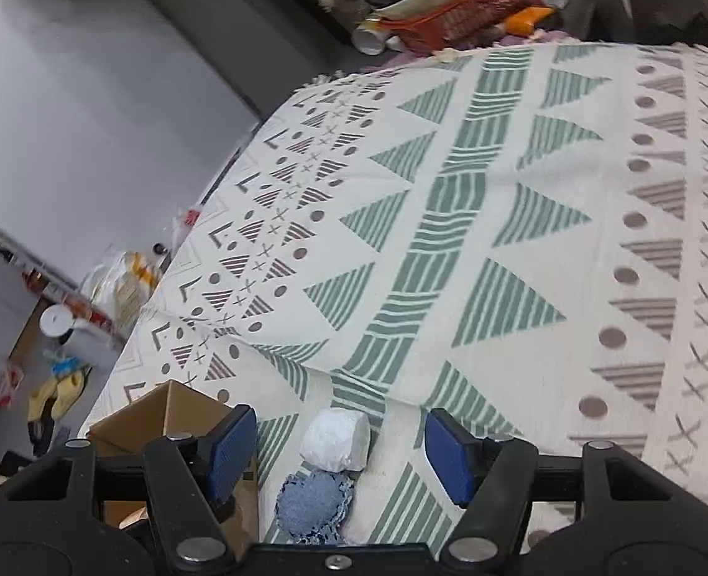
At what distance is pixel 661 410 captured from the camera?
0.221 meters

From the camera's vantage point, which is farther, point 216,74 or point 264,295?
point 216,74

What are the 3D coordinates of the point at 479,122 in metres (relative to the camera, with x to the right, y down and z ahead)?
(0.127, -0.167, 0.437)

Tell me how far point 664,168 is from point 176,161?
1.553 metres

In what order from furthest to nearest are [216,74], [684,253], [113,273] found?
[216,74], [113,273], [684,253]

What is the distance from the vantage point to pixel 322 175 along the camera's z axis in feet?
1.773

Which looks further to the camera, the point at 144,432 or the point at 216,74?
the point at 216,74

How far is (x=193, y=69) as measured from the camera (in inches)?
59.50

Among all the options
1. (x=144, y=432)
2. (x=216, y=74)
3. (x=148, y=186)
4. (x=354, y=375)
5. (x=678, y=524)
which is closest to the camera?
(x=678, y=524)

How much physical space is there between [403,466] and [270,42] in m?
1.421

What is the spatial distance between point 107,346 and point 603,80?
5.286ft

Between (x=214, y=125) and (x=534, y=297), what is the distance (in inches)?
62.74

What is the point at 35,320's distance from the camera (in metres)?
2.177

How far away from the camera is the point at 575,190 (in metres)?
0.327

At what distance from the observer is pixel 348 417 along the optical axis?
1.003ft

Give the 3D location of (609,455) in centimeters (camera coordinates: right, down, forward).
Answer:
(5.1, 3.3, 7.8)

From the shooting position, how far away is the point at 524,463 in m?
0.082

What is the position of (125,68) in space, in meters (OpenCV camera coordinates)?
(-0.767, -0.757, 1.316)

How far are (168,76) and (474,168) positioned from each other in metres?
1.450

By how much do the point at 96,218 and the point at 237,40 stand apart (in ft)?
2.489

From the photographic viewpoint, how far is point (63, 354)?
1.532 metres

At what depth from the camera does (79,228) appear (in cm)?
130.5
